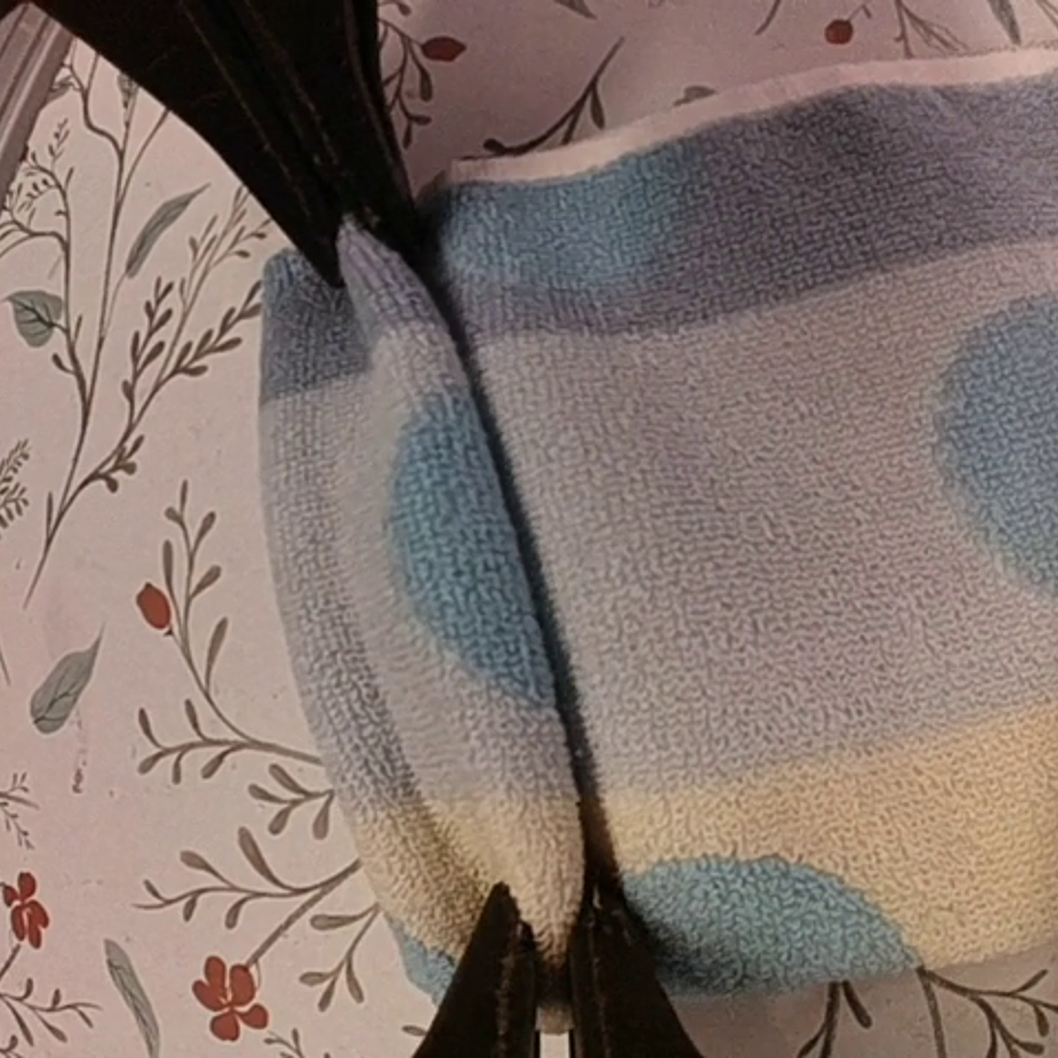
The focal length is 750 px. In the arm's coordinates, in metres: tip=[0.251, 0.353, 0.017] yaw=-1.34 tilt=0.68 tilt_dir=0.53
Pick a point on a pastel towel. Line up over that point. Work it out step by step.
Pastel towel: pixel (768, 497)
Going straight down, the gripper lands at: (553, 908)
Error right in the image ≈ 0.031 m
Error up in the image ≈ 0.054 m
Image right, in the arm's axes = (cos(yaw), sin(yaw)) = (cos(-1.34), sin(-1.34)) = (0.229, -0.973)
Image up, in the arm's axes = (-sin(yaw), cos(yaw)) = (0.973, 0.229)
Move = error right * image right + error up * image up = 0.031 * (0.229, -0.973) + 0.054 * (0.973, 0.229) = (0.060, -0.018) m
New position = tip + move = (0.251, 0.353) + (0.060, -0.018) = (0.311, 0.335) m
Distance to move = sqrt(0.060^2 + (-0.018)^2) = 0.063 m
Already lined up (within 0.02 m)? 0.063 >= 0.02, so no
